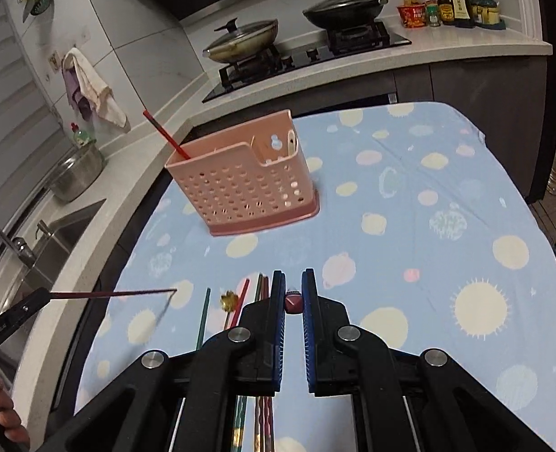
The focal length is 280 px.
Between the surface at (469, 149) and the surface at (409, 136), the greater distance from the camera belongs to the surface at (409, 136).
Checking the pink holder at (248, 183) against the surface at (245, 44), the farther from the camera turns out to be the surface at (245, 44).
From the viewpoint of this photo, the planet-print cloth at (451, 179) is fourteen inches away.
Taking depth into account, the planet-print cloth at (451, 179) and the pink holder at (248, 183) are twelve inches apart.
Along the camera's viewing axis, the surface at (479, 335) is eight inches out.
